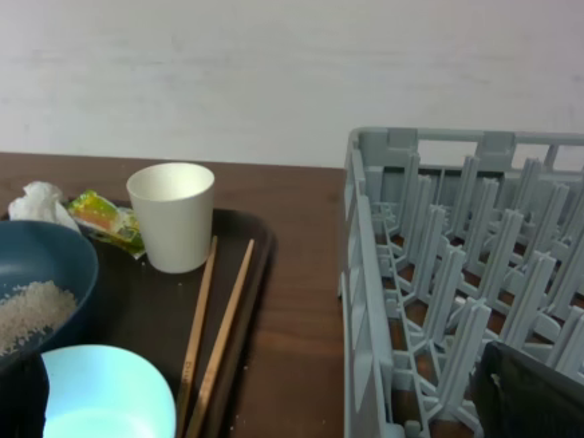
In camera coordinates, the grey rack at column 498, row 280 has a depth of 14 in.
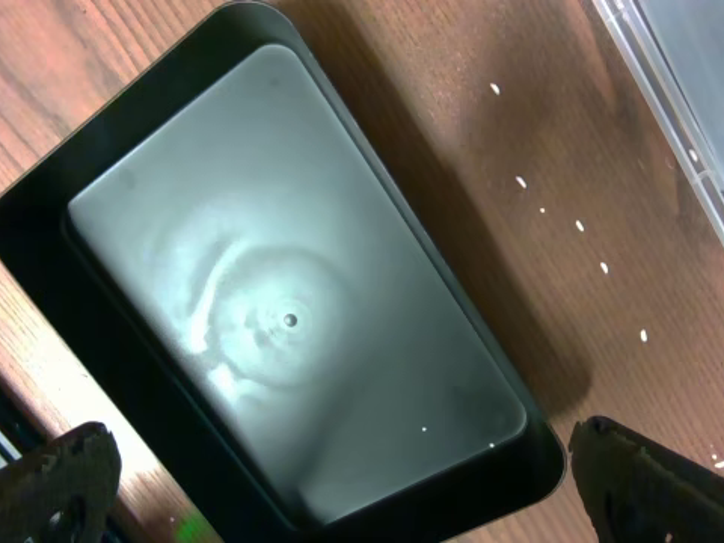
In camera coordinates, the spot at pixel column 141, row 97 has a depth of 9 in.
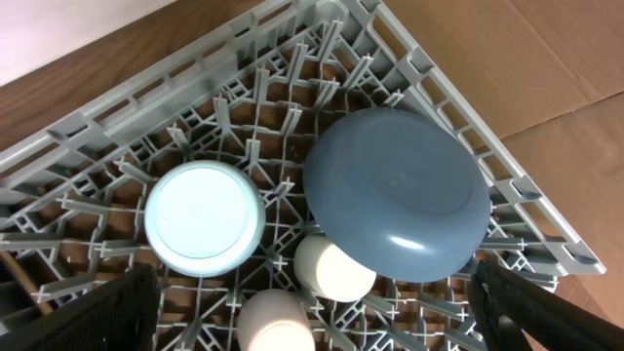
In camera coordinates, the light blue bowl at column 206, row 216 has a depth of 11 in.
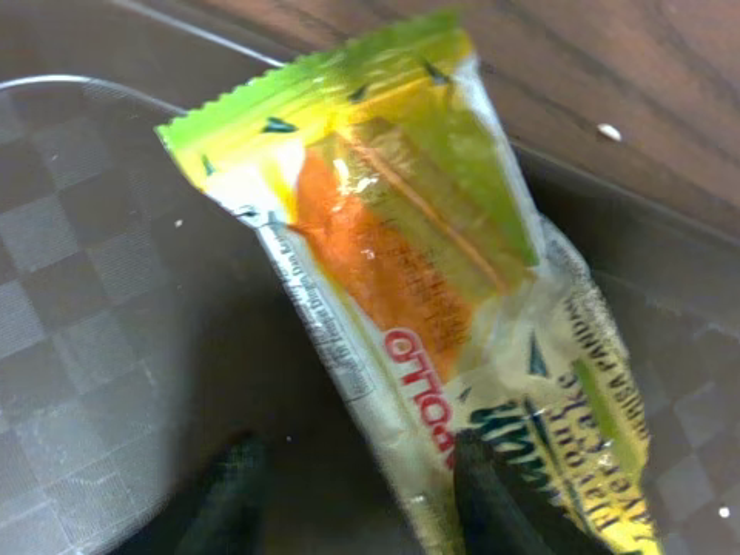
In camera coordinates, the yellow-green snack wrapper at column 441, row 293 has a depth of 4 in.
